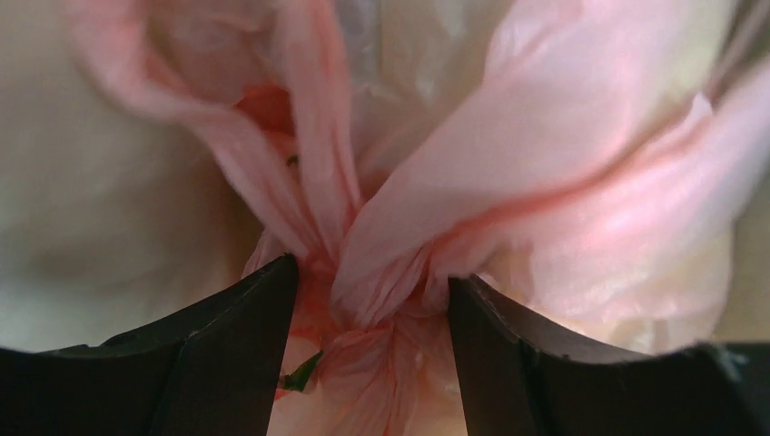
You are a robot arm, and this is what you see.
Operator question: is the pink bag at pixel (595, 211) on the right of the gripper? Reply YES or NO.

YES

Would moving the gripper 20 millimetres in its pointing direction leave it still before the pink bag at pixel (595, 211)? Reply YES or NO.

NO

